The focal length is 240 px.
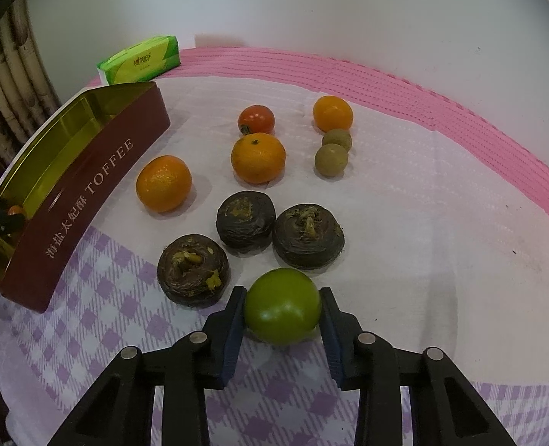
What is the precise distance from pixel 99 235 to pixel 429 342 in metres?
0.24

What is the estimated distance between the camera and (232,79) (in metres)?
0.27

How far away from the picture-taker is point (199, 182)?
0.554 ft

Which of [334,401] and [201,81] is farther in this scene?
[201,81]

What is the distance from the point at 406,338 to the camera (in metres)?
0.11

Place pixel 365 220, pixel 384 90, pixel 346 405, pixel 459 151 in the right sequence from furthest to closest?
1. pixel 384 90
2. pixel 459 151
3. pixel 365 220
4. pixel 346 405

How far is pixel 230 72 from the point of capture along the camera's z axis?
0.28 metres

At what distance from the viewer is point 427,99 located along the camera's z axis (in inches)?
10.29

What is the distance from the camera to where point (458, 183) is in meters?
0.17

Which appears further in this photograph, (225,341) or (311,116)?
(311,116)

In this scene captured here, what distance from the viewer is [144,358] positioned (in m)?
0.07

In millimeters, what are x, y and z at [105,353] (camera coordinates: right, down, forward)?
(-107, 79, 101)

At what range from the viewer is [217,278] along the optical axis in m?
0.12

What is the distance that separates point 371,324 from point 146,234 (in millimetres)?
154

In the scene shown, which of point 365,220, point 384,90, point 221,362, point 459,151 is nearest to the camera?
point 221,362

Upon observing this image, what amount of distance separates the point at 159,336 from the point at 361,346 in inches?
4.19

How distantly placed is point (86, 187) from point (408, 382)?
0.23 m

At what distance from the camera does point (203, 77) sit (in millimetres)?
277

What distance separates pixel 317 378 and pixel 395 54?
16.58 inches

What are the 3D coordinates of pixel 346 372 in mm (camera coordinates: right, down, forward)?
(22, 47, 61)

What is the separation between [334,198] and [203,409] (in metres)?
0.14

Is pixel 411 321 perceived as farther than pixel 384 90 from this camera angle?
No

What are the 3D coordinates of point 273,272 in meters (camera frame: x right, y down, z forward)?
(-0.001, 0.022, 0.104)
